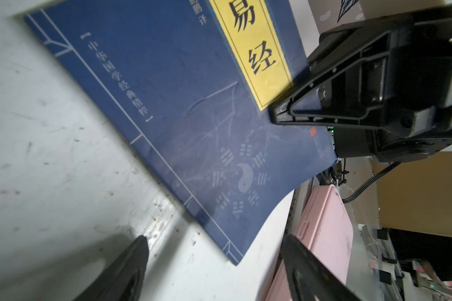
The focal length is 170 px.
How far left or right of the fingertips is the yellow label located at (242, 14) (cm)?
right 1.9
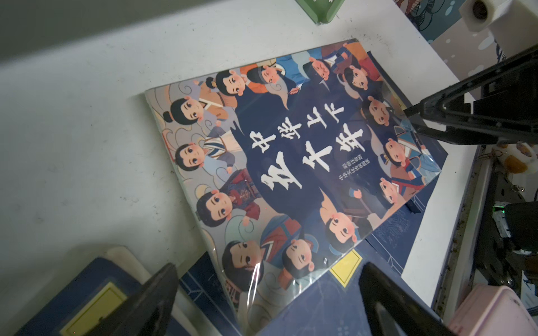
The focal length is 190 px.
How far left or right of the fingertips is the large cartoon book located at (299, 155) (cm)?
right 2.9
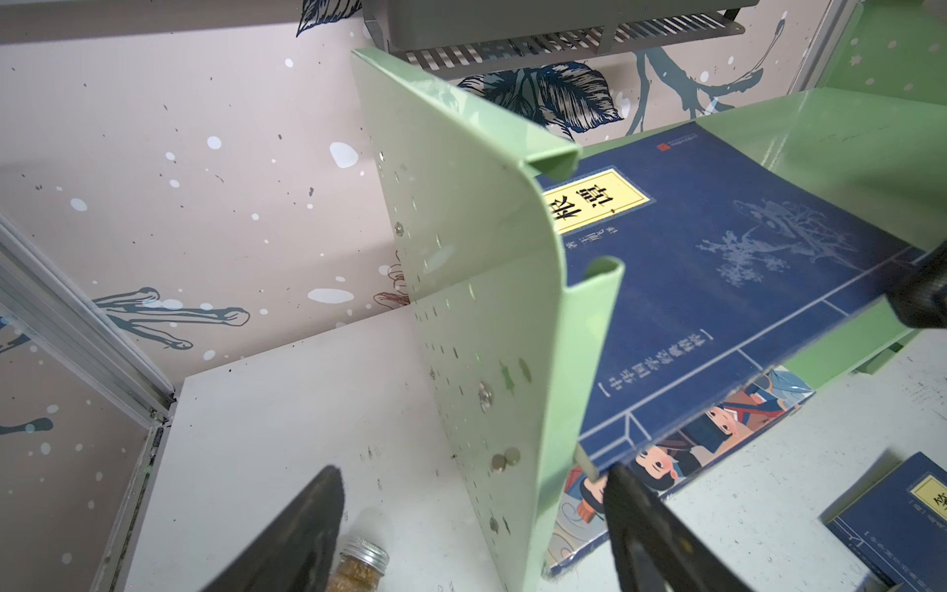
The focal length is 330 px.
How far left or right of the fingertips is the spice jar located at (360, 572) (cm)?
left 9.0
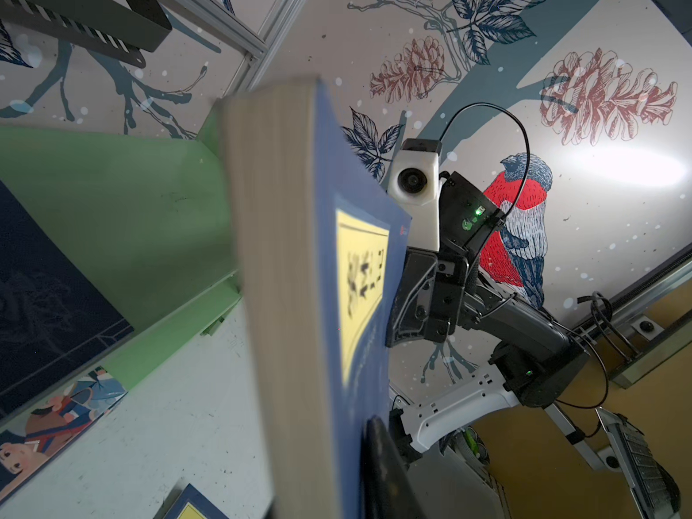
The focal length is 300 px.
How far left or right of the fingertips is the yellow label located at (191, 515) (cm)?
left 18.2
